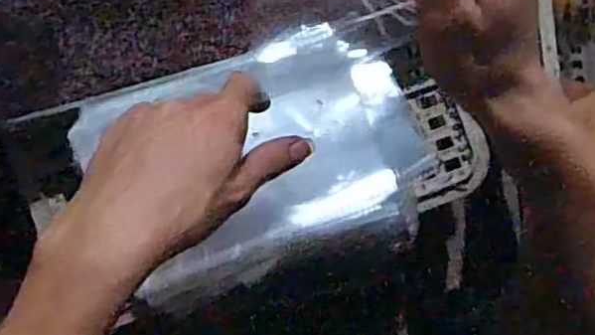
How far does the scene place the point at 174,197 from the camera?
0.31 metres

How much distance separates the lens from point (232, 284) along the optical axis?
0.48 m

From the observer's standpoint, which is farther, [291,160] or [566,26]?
[566,26]

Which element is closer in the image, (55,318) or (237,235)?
(55,318)

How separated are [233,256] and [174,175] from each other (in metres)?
0.18

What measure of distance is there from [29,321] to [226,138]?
126mm

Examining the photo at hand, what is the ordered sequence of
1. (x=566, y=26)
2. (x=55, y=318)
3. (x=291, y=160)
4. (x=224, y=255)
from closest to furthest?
(x=55, y=318), (x=291, y=160), (x=224, y=255), (x=566, y=26)

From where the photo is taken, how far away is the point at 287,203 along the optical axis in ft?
1.64

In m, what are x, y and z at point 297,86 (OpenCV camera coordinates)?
(0.000, -0.065, 0.504)

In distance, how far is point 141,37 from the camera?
55.9cm

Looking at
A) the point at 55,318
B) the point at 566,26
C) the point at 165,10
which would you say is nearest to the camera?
the point at 55,318

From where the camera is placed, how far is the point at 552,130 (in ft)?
0.95

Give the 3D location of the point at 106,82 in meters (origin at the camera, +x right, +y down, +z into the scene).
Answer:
(-0.167, -0.075, 0.563)

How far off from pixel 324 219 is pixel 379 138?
81mm

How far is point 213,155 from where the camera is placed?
12.99 inches

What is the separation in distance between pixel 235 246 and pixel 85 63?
217mm

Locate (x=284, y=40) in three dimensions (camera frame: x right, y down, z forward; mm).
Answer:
(-10, -101, 499)

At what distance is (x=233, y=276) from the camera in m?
0.48

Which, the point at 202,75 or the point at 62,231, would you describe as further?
the point at 202,75

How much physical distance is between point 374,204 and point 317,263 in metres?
0.06

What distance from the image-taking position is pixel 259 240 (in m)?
0.49

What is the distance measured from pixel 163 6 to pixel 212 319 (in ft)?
0.89

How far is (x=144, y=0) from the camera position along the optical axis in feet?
1.82
